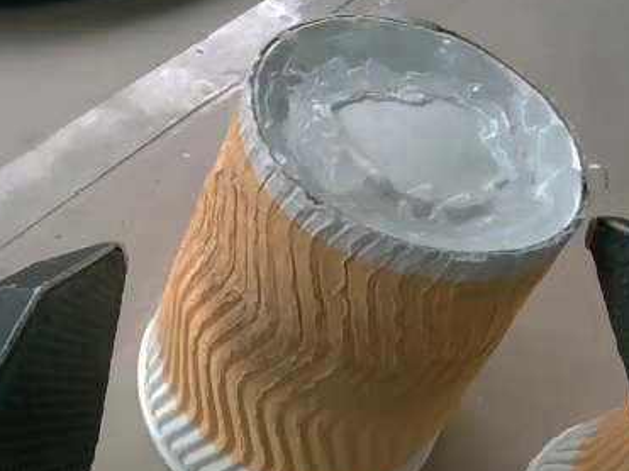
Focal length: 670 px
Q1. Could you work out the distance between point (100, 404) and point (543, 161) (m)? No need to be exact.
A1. 0.08

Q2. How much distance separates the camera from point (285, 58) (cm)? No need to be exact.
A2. 11

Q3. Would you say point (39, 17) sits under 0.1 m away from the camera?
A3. No.

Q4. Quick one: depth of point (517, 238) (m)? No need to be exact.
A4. 0.10

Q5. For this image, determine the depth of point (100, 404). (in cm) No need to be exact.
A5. 9

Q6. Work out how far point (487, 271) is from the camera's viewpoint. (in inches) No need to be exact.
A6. 4

